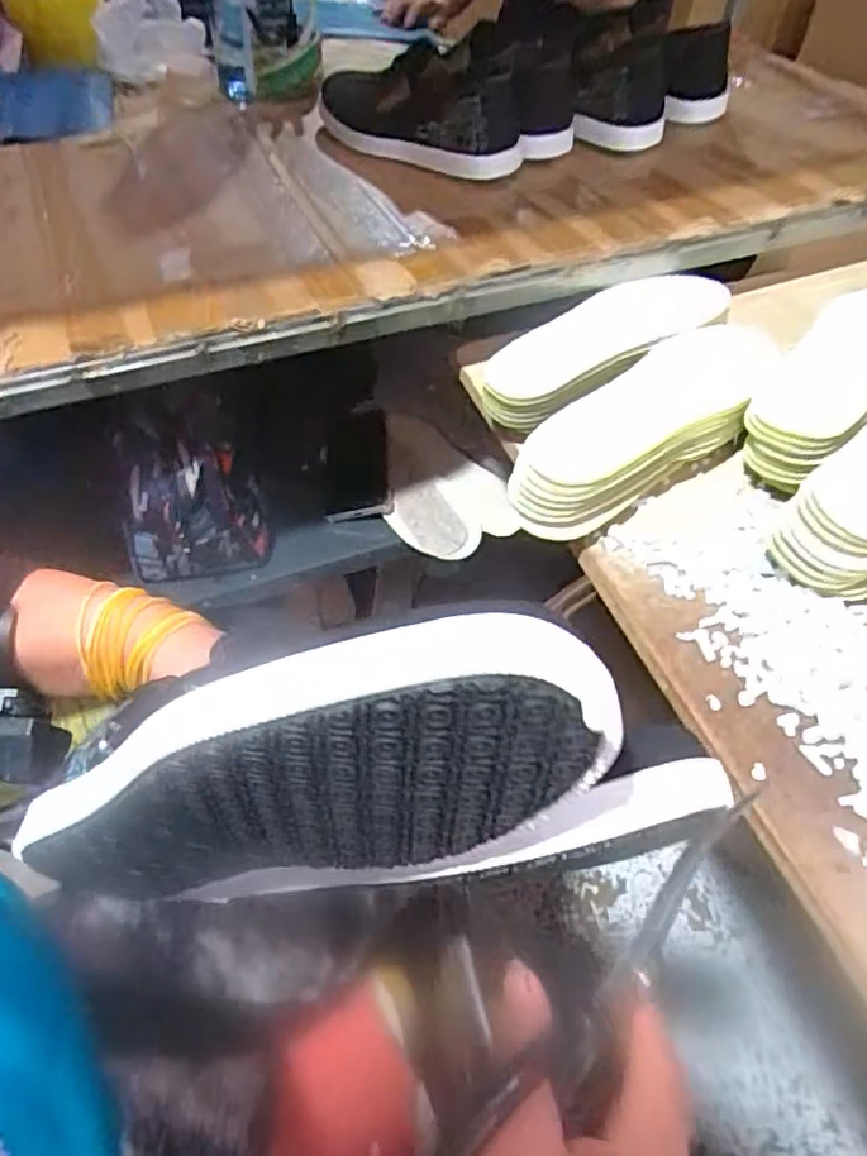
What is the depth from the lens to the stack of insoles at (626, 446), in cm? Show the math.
Edge pixels: (515, 512), (773, 342)
Real span across the view: about 23.1 cm
Span in pixels = sqrt((773 - 515)^2 + (512 - 342)^2) = 309 px
Focal length: about 710 px
Distance = focal length * real span / span in pixels = 710 * 23.1 / 309 = 53.1 cm
